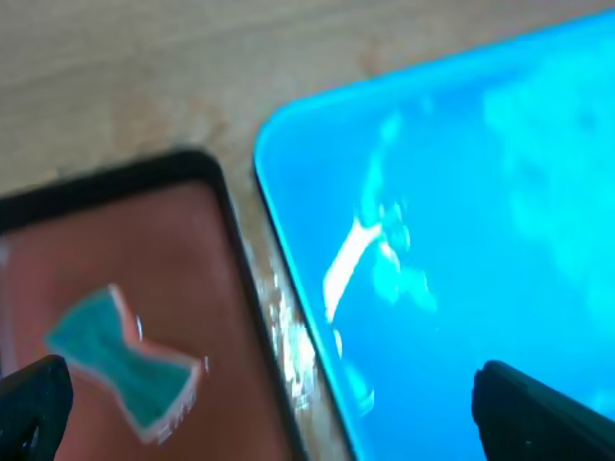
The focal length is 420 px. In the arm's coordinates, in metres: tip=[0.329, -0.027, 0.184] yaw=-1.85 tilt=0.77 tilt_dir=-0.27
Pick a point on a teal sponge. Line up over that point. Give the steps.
Teal sponge: pixel (124, 365)
Spot straight below the gripper: (272, 371)
Offset right in the picture ~ -0.089 m
Offset up in the picture ~ 0.003 m
Picture right, in the arm's axes = (cos(yaw), sin(yaw)) = (cos(-1.85), sin(-1.85)) = (-0.276, -0.961)
Picture up, in the arm's axes = (-sin(yaw), cos(yaw)) = (0.961, -0.276)
Move = offset right * picture right + offset up * picture up = -0.089 * (-0.276, -0.961) + 0.003 * (0.961, -0.276) = (0.027, 0.085) m
Target = tip + move = (0.329, -0.027) + (0.027, 0.085) = (0.356, 0.058) m
Distance to move = sqrt(0.027**2 + 0.085**2) = 0.089 m
Already lined up (within 0.02 m)? 0.089 >= 0.02, so no
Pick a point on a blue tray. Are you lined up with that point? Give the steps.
Blue tray: pixel (477, 192)
Spot straight below the gripper: (272, 371)
Offset right in the picture ~ 0.152 m
Offset up in the picture ~ 0.129 m
Picture right, in the arm's axes = (cos(yaw), sin(yaw)) = (cos(-1.85), sin(-1.85)) = (-0.276, -0.961)
Picture up, in the arm's axes = (-sin(yaw), cos(yaw)) = (0.961, -0.276)
Move = offset right * picture right + offset up * picture up = 0.152 * (-0.276, -0.961) + 0.129 * (0.961, -0.276) = (0.082, -0.182) m
Target = tip + move = (0.329, -0.027) + (0.082, -0.182) = (0.411, -0.209) m
Distance to move = sqrt(0.082**2 + (-0.182)**2) = 0.200 m
Lined up (within 0.02 m)? 0.200 >= 0.02, so no
